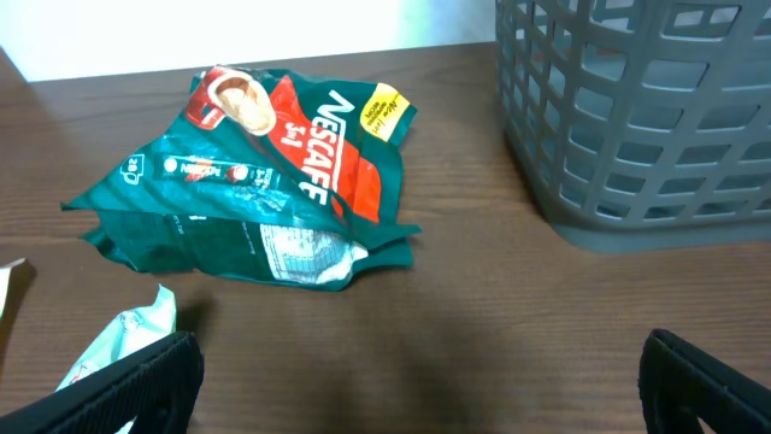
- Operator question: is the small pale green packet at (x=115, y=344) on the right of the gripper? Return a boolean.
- false
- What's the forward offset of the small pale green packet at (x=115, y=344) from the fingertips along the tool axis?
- 81 mm
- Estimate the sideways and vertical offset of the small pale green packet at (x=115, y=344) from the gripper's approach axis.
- left: 142 mm and down: 76 mm
